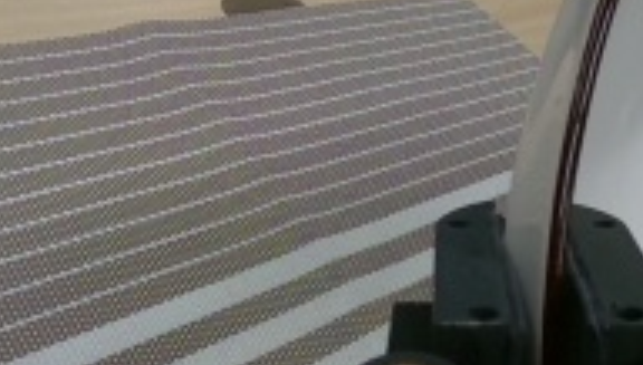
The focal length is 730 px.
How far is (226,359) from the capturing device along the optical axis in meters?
0.25

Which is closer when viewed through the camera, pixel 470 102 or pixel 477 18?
pixel 470 102

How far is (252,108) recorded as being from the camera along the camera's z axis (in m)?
0.35

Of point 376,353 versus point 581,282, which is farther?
point 376,353

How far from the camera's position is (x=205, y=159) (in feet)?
1.06

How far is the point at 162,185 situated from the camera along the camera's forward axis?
306mm

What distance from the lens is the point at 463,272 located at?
87mm

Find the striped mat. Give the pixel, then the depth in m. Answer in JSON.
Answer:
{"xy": [98, 189], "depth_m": 0.299}

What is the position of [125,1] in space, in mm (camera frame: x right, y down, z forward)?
(-95, -90, 396)

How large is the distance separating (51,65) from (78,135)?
4.7 centimetres

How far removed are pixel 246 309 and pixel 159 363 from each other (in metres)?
0.04

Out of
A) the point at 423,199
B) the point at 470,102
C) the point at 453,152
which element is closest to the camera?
the point at 423,199

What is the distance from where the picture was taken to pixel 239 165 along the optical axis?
1.057 feet

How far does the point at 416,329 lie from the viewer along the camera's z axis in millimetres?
88

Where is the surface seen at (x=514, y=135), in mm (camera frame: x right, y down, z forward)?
(104, -26, 384)

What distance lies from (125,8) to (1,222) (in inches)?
5.98

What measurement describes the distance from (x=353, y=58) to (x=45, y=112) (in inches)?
6.11

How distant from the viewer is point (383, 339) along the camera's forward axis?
0.27 metres
